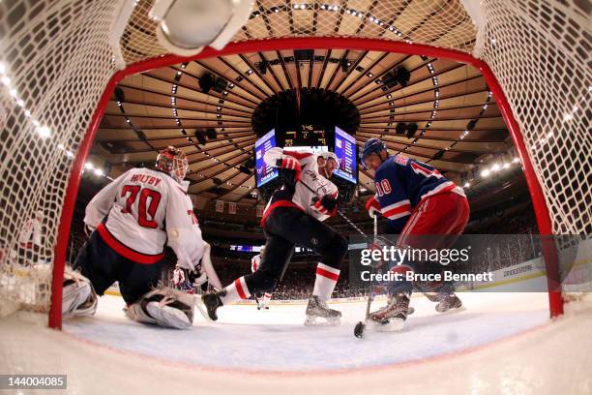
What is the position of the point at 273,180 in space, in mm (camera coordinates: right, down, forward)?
(-474, -353, 7211)

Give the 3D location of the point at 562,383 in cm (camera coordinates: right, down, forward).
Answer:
(50, 35, 65)

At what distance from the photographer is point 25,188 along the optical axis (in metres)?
1.30

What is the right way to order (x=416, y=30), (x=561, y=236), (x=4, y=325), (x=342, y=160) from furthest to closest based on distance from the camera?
(x=342, y=160), (x=416, y=30), (x=561, y=236), (x=4, y=325)

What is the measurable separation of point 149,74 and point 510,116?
22.1ft

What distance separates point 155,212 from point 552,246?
6.36ft

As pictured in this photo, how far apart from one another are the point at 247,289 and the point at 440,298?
149 cm

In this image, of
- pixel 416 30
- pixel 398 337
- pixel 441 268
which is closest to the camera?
pixel 398 337

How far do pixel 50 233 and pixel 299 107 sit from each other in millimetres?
6597

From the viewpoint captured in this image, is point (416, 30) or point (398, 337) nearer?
point (398, 337)

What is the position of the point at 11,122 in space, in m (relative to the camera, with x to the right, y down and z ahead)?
(-0.96, -0.25, 1.17)

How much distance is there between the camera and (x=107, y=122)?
9.03 meters

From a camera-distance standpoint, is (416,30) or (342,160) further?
(342,160)

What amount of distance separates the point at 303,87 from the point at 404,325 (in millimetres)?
6812

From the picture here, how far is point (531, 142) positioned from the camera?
1.43 meters

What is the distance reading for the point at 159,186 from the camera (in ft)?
6.81

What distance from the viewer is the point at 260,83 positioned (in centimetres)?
735

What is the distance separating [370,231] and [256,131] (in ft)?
36.0

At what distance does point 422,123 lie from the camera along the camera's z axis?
8.83 m

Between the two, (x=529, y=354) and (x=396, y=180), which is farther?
(x=396, y=180)

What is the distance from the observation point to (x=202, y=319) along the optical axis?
2.64 metres

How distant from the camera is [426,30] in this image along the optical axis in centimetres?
187

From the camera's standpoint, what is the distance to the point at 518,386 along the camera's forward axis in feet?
2.19
